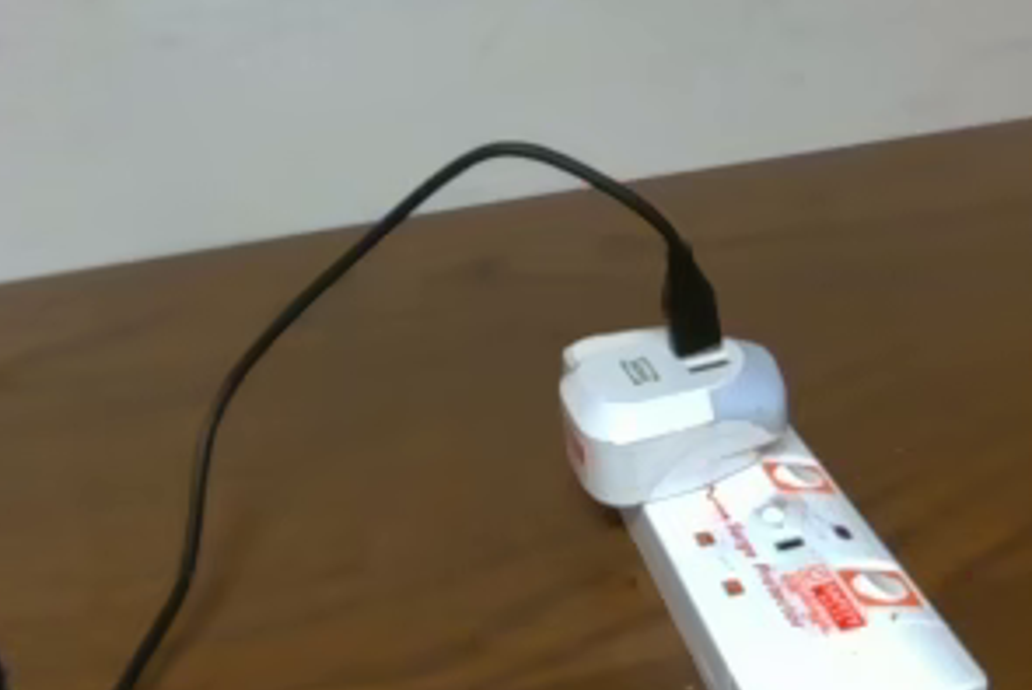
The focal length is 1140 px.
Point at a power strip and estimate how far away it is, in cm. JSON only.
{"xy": [841, 674], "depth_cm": 28.6}
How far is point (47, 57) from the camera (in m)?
0.543
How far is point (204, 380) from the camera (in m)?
0.490
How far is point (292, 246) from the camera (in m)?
0.605
